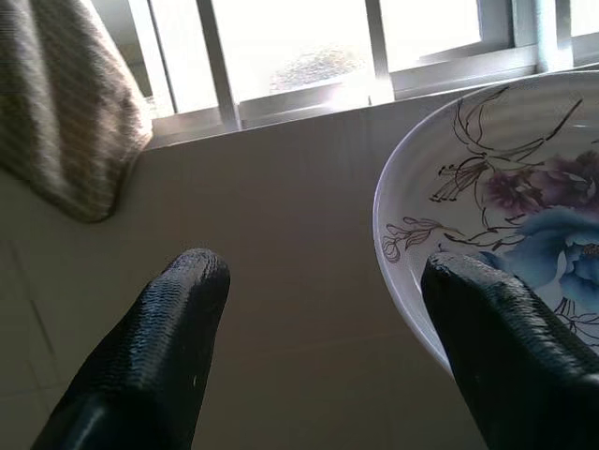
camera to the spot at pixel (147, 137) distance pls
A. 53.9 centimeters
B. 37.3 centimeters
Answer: B
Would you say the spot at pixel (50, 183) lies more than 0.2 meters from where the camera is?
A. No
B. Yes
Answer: B
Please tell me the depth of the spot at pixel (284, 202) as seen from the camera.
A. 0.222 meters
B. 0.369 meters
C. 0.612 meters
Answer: B
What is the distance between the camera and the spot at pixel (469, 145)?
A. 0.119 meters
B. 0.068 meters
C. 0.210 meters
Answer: C
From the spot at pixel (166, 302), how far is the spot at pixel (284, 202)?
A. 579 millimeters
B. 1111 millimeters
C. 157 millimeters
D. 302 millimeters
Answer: D
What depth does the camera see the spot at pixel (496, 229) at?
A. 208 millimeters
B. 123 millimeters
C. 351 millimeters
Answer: A
